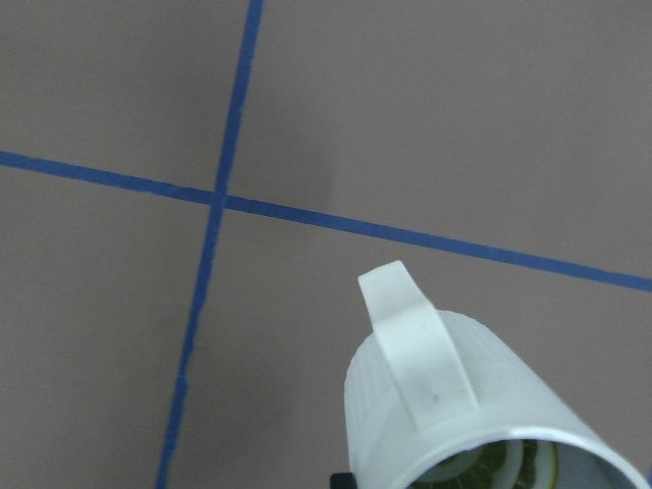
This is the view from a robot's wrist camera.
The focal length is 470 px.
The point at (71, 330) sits 34.5 cm from the camera.
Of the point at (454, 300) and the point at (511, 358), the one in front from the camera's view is the point at (511, 358).
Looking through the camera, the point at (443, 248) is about 35.4 cm away.
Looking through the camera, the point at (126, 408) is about 35.4 cm away.
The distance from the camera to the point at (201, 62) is 33.1 cm.
